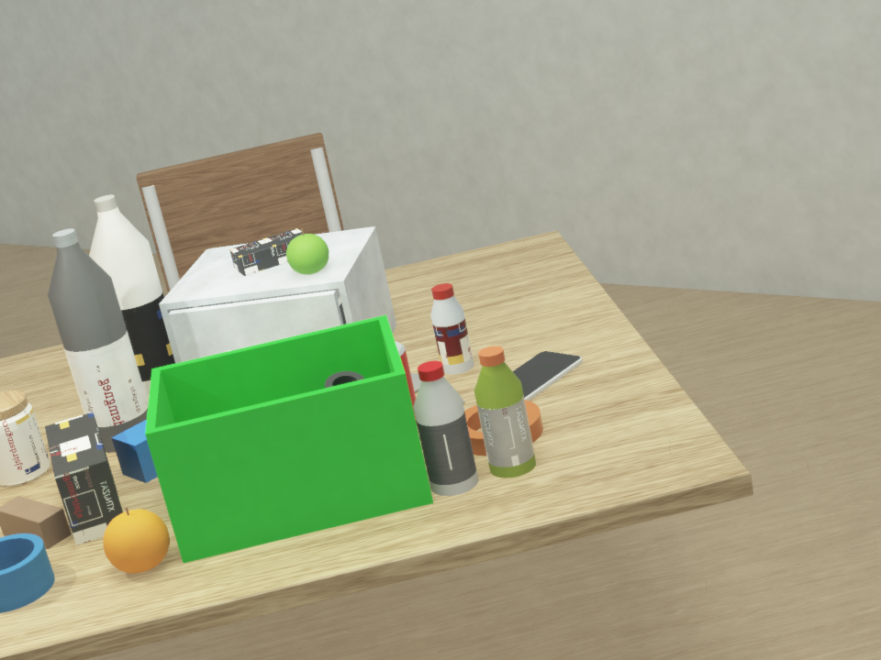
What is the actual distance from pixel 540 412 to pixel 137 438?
53.2 centimetres

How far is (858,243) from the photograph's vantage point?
3923 millimetres

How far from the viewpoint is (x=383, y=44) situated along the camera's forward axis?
180.82 inches

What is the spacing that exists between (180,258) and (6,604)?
5.568 ft

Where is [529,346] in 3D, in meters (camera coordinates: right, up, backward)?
(0.127, -0.024, -2.115)

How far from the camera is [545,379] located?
1.98m

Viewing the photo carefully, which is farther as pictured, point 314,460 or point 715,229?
point 715,229

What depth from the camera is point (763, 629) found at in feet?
8.84

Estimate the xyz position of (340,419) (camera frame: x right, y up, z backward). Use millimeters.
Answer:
(-114, -102, -1681)

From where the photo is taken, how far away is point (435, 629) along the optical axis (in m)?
2.90

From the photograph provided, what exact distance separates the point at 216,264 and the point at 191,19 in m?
3.03

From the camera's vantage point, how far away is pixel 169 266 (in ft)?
10.82

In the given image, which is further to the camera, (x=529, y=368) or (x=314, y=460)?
(x=529, y=368)

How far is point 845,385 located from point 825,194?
62.8 centimetres

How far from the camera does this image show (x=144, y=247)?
211.9 centimetres

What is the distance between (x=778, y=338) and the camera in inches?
151.93

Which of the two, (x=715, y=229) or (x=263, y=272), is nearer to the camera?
(x=263, y=272)
